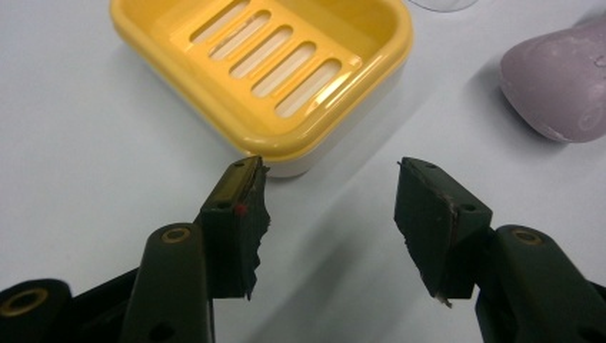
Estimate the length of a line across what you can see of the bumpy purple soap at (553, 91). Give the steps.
Actual size ≈ 4.3 cm
Endpoints: (553, 33), (553, 139)
Size in the image = 139 - 33 = 106 px
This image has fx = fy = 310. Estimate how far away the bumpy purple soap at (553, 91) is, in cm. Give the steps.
Distance = focal length · actual size / size in the image = 310 · 4.3 / 106 = 12.6 cm
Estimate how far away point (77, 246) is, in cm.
14.7
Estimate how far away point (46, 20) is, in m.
0.202
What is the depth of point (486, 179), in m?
0.138
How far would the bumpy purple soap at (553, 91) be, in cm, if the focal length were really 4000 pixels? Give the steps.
Distance = focal length · actual size / size in the image = 4000 · 4.3 / 106 = 162.3 cm
